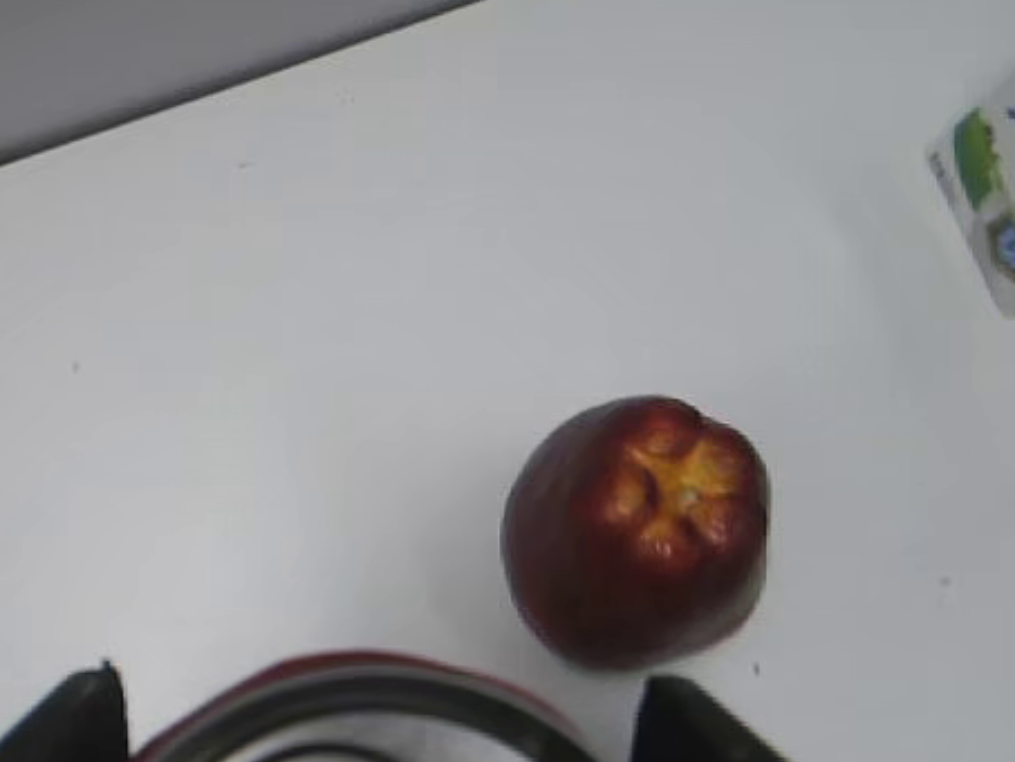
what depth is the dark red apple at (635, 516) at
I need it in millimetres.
261 mm
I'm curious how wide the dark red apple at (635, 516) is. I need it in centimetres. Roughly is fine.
7 cm
